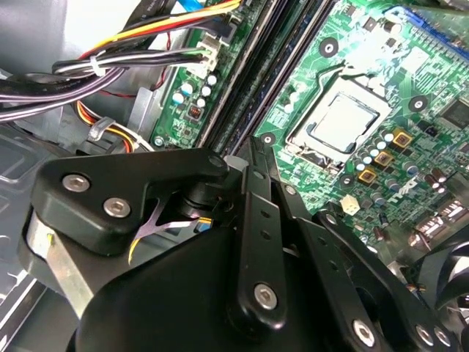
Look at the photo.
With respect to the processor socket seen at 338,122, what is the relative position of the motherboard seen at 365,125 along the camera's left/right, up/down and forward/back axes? 19 mm right, 2 mm down and 1 mm back
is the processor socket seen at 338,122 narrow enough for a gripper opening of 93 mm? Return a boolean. True
